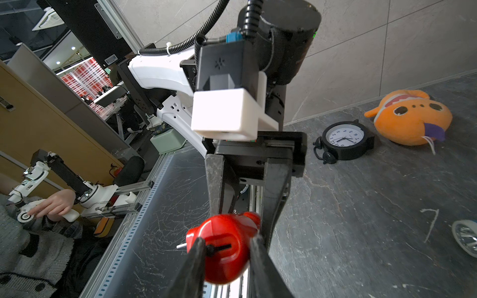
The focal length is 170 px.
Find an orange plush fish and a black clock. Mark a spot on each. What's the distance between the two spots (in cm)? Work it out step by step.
Orange plush fish: at (413, 119), depth ≈ 34.7 cm
Black clock: at (346, 140), depth ≈ 44.3 cm
Difference across the image ≈ 7.8 cm
Depth difference = 44.3 - 34.7 = 9.6 cm
Straight-line distance = sqrt(difference across the image^2 + depth difference^2) = sqrt(7.8^2 + 9.6^2) = 12.4 cm
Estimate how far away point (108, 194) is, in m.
0.810
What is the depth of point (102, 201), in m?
0.782
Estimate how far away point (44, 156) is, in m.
0.679
